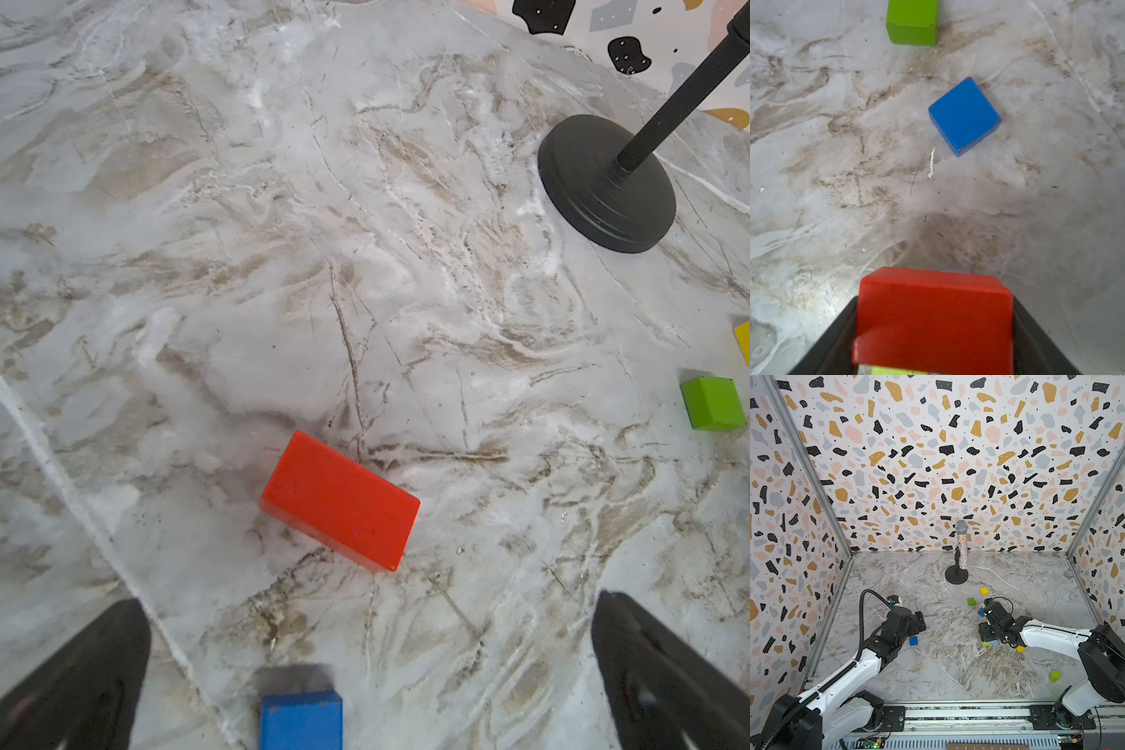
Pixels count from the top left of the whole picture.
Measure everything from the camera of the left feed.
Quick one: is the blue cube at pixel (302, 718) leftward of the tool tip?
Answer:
Yes
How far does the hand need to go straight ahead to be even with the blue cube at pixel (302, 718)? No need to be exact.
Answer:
3 centimetres
